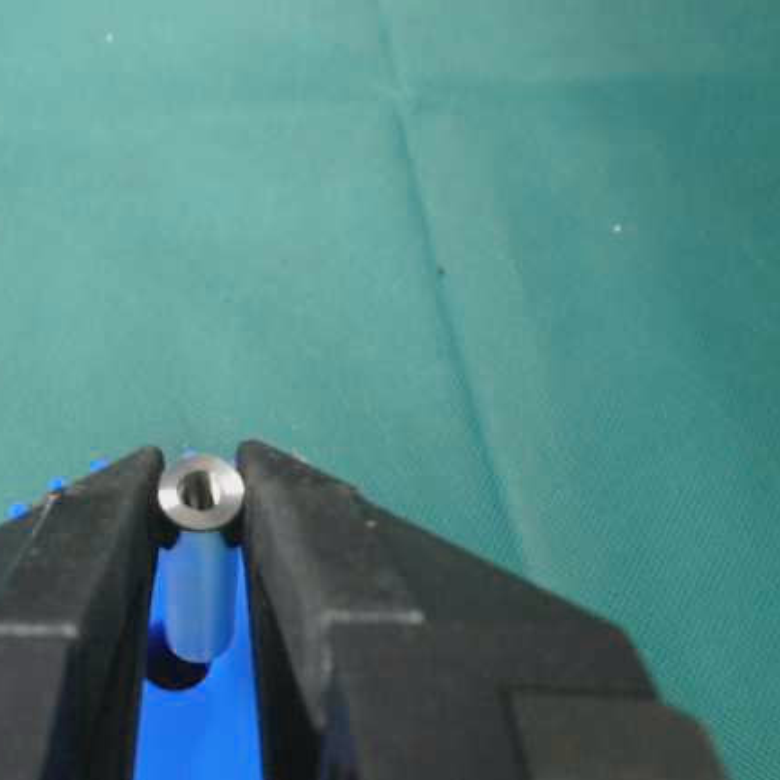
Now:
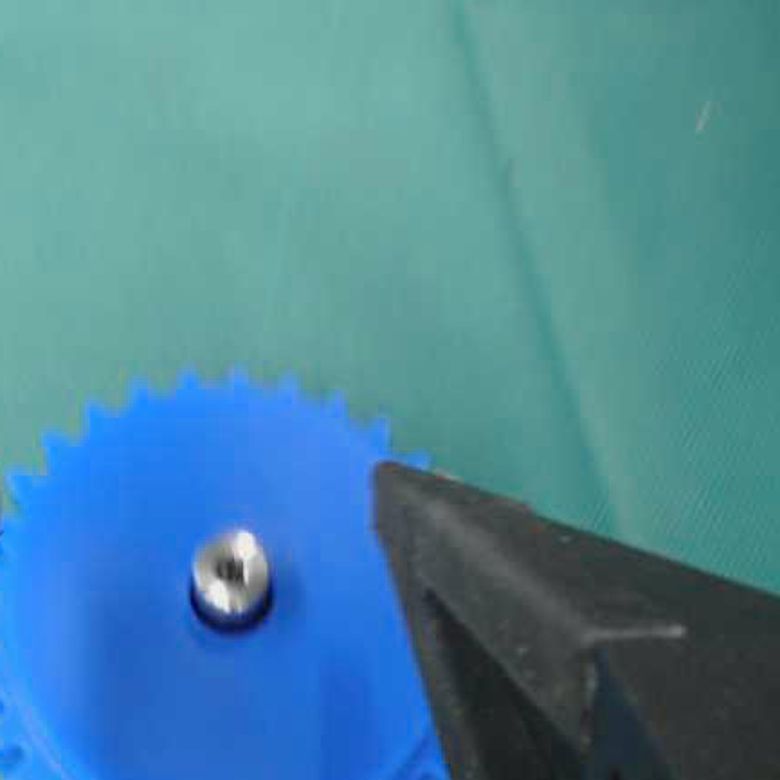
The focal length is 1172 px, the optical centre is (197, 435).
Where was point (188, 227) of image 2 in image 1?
[151, 310]
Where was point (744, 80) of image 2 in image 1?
[652, 196]
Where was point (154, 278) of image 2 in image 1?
[118, 354]
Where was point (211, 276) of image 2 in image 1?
[171, 354]
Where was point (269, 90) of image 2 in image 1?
[228, 191]
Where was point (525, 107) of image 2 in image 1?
[457, 213]
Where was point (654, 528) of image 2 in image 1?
[566, 591]
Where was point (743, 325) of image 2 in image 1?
[647, 411]
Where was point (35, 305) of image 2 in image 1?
[9, 375]
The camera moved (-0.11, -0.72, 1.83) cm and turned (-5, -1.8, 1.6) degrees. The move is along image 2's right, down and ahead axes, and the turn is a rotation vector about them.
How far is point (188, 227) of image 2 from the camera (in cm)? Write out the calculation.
In image 1: (151, 310)
Lens distortion: small
Corrected for the turn = (151, 310) rotated by (5, 1.8, -1.6) degrees = (183, 206)
Disparity in y = 206 - 227 = -21 px
Pixels from centre = 206 - 435 = -229 px
Depth = (focal length * move down - pixels from centre * move ahead) / disparity = (1172 * (-0.72) - (-229) * 1.83) / (-21) = (-843.84 - (-419.07)) / (-21) = -424.77 / (-21) = 20.2 cm
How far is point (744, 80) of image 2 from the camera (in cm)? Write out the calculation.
In image 1: (652, 196)
Lens distortion: small
Corrected for the turn = (652, 196) rotated by (5, 1.8, -1.6) degrees = (697, 70)
Disparity in x = 697 - 744 = -47 px
Pixels from centre = 697 - 197 = 500 px
Depth = (focal length * move right - pixels from centre * move ahead) / disparity = (1172 * (-0.11) - 500 * 1.83) / (-47) = (-128.92 - 915) / (-47) = -1043.92 / (-47) = 22.2 cm
